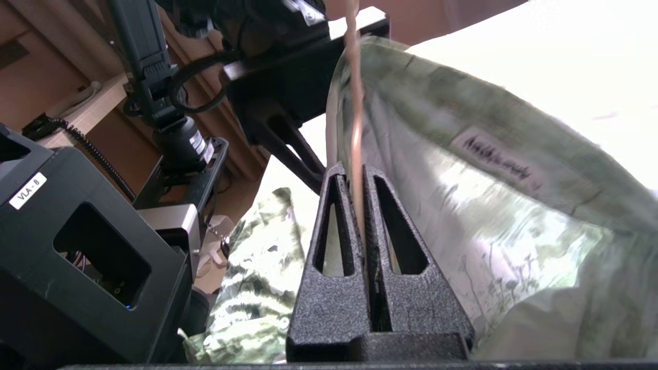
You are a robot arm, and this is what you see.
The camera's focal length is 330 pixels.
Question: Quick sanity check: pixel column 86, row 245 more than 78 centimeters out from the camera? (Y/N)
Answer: N

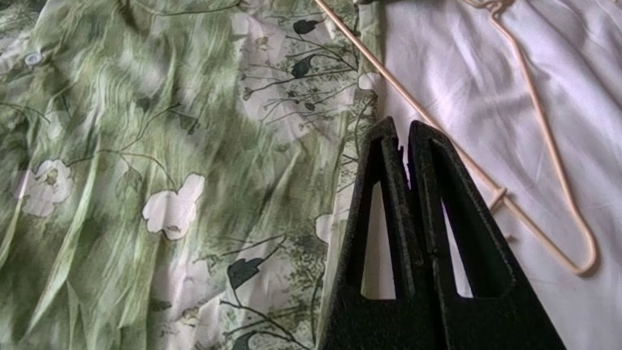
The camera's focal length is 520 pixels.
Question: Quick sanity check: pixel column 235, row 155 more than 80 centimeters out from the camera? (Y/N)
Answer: N

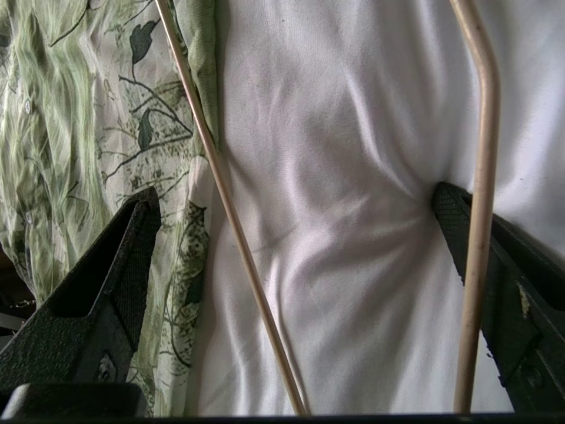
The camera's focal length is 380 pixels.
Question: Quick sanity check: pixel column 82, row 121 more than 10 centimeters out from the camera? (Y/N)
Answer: Y

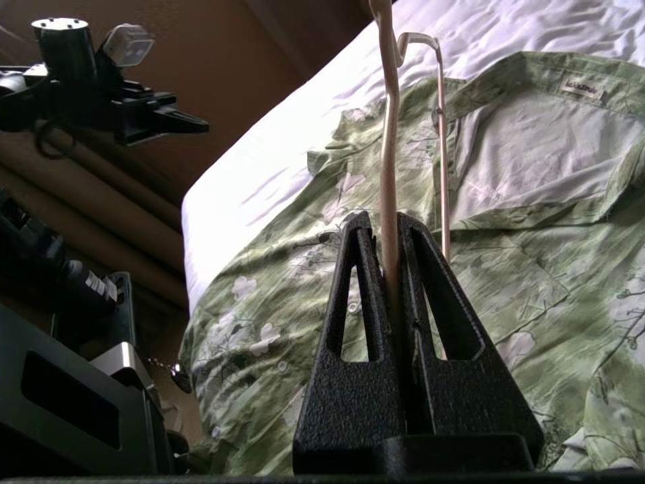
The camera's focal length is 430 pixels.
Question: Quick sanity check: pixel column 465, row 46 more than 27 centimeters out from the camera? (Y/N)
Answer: Y

